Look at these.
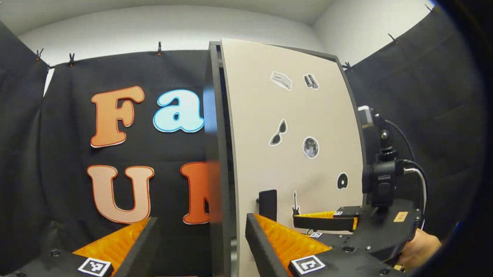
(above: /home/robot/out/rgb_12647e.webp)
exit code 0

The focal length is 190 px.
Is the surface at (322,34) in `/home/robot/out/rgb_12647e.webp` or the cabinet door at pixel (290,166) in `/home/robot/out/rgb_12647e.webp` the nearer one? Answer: The cabinet door at pixel (290,166) in `/home/robot/out/rgb_12647e.webp`, it seems.
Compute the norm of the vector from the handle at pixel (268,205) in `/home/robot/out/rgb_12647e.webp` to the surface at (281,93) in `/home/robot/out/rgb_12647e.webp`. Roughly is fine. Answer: Close to 25cm.
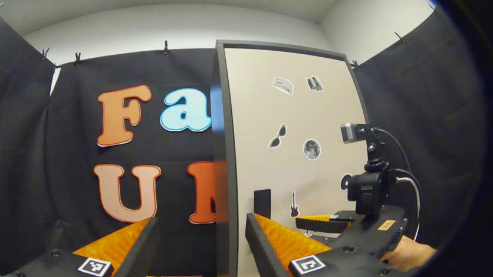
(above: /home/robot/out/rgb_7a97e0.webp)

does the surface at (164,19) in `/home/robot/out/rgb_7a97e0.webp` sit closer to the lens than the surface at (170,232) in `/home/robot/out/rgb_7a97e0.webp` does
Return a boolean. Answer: False
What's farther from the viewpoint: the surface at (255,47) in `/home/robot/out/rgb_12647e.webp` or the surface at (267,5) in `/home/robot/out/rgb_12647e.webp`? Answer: The surface at (267,5) in `/home/robot/out/rgb_12647e.webp` is the more distant one.
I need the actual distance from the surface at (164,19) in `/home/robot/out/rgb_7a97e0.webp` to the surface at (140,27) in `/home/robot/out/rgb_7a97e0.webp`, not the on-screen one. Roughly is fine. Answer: ~23cm
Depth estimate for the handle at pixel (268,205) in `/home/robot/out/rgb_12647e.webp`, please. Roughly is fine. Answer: 31cm or so.
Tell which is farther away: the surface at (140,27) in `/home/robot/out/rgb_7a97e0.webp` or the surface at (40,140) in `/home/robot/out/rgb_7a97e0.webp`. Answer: The farther one is the surface at (140,27) in `/home/robot/out/rgb_7a97e0.webp`.
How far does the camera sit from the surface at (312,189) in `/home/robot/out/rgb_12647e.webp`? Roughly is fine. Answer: About 36cm.
